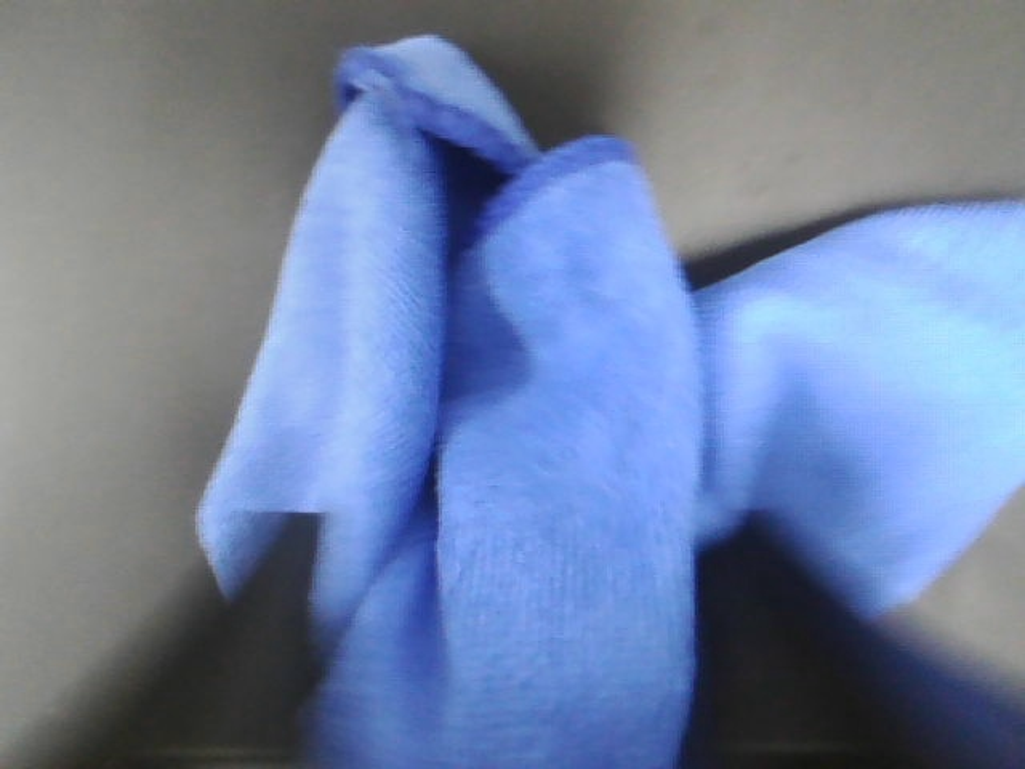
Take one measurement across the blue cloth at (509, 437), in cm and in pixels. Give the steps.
Physical size ≈ 12.6 cm
Edges: (255, 366), (950, 562)
Size in the image = sqrt((950 - 255)^2 + (562 - 366)^2) = 722 px
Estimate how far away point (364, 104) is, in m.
0.119
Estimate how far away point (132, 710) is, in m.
0.070
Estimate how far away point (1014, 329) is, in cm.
13.3
